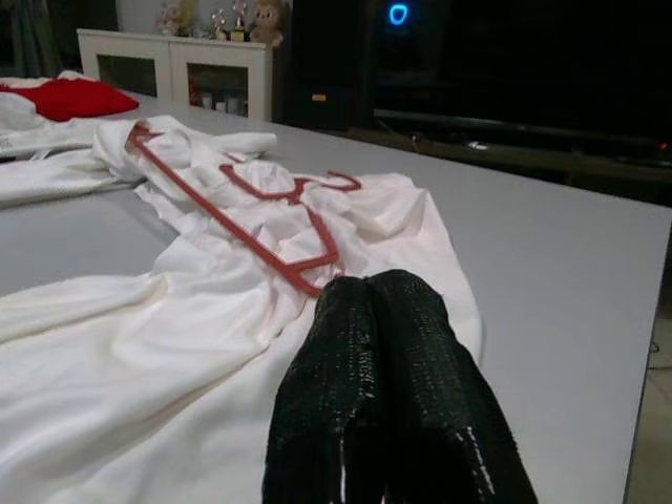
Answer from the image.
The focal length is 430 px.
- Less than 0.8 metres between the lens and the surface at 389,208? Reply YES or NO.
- YES
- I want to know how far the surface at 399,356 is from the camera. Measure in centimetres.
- 7 centimetres
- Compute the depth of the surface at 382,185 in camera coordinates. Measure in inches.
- 17 inches
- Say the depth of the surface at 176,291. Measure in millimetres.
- 234 millimetres
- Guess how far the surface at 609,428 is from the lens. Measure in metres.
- 0.19 metres
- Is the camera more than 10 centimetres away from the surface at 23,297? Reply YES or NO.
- YES
